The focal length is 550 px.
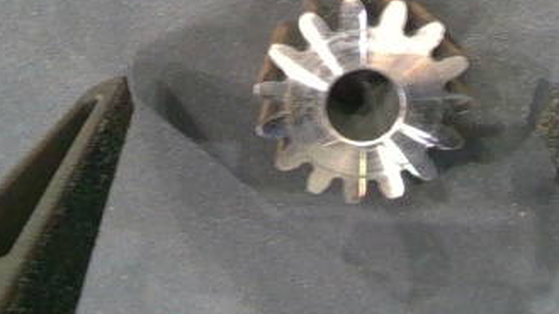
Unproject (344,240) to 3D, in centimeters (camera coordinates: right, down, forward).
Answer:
(1.7, 2.2, 14.7)

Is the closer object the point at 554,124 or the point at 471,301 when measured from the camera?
the point at 554,124

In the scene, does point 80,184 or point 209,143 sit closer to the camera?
point 80,184

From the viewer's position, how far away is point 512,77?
126 millimetres

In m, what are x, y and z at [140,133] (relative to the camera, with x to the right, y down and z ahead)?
(-0.034, -0.006, 0.137)

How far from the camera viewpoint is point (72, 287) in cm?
9.4

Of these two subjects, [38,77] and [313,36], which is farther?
[38,77]

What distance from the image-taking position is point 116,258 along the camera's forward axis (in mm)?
153

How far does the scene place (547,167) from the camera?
0.135 m

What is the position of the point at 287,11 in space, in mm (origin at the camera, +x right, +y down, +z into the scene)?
(2, -33, 122)

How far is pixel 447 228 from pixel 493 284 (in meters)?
0.022

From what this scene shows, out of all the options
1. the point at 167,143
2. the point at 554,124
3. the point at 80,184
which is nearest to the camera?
the point at 80,184

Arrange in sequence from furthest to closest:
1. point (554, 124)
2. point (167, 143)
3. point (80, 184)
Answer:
point (167, 143) > point (554, 124) > point (80, 184)

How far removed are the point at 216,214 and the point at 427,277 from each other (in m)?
0.059

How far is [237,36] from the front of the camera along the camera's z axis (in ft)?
0.411

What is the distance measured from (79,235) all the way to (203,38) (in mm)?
53

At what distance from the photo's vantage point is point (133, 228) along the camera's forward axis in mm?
149

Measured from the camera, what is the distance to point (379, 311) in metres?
0.156

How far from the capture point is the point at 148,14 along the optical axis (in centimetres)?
12.4

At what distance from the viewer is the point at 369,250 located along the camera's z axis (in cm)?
14.8

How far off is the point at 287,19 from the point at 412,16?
0.090 ft

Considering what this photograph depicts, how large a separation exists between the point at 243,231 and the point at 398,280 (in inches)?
1.74
